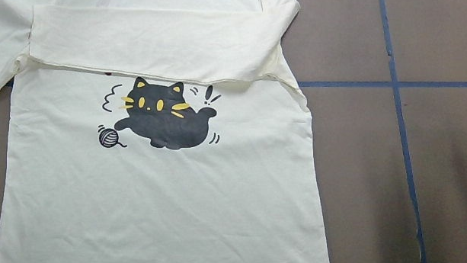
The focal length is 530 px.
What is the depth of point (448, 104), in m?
0.891
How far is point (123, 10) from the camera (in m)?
0.941
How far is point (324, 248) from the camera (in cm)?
79.8
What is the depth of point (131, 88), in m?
0.892
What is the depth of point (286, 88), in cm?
89.4
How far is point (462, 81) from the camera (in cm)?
90.2
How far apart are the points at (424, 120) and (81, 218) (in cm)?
58.1
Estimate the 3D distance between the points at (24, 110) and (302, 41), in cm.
48.9
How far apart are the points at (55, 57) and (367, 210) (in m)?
0.564
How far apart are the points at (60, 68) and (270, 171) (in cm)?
39.0
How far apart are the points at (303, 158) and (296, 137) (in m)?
0.036
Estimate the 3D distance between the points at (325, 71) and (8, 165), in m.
0.547
